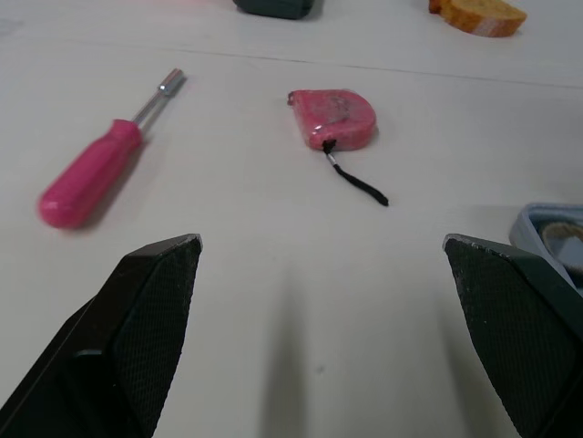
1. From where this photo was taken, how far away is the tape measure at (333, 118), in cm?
25.8
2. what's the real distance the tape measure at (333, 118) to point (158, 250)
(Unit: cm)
20.5
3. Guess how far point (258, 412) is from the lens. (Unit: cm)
14.0
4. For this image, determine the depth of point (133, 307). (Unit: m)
0.062
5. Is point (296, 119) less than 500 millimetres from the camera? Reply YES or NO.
YES
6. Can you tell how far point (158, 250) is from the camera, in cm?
7.9
